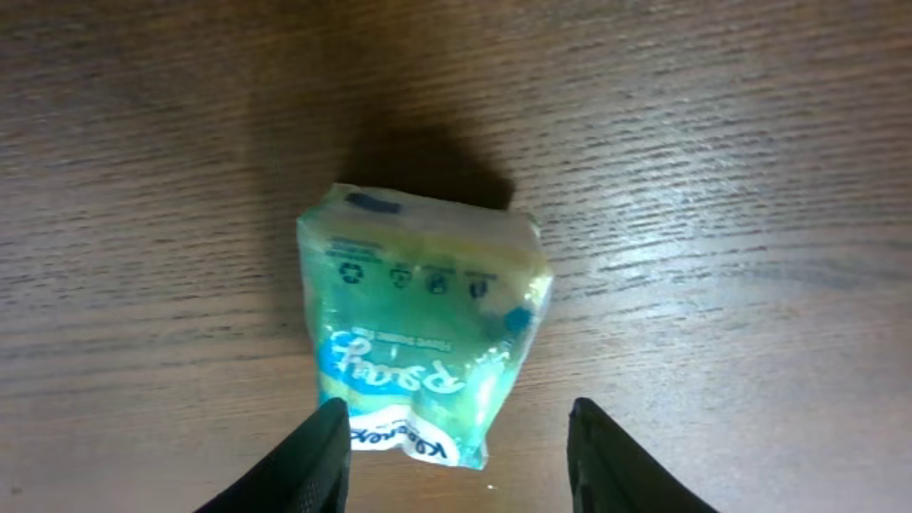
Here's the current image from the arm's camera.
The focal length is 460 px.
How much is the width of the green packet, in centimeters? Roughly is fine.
5
